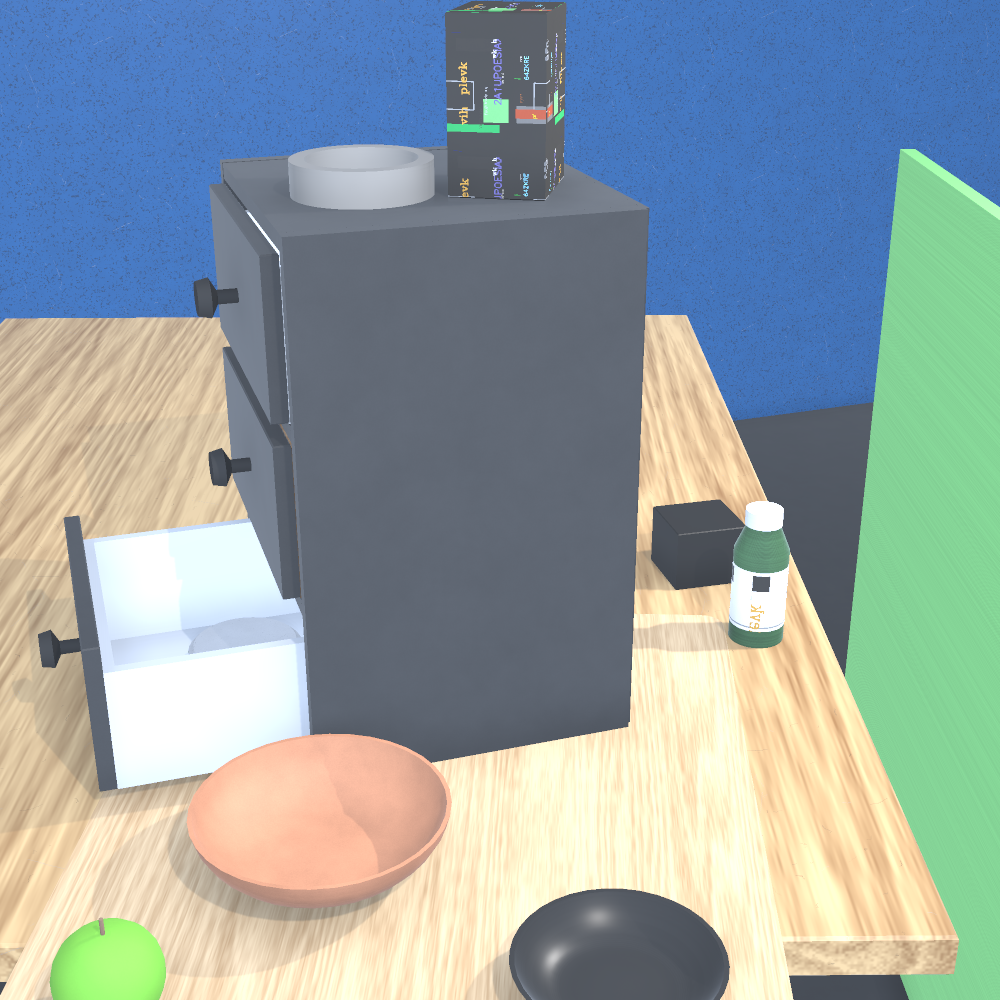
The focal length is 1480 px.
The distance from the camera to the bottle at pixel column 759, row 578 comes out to 1177mm.
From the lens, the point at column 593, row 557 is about 1028mm away.
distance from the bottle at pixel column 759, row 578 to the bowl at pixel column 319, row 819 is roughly 409mm
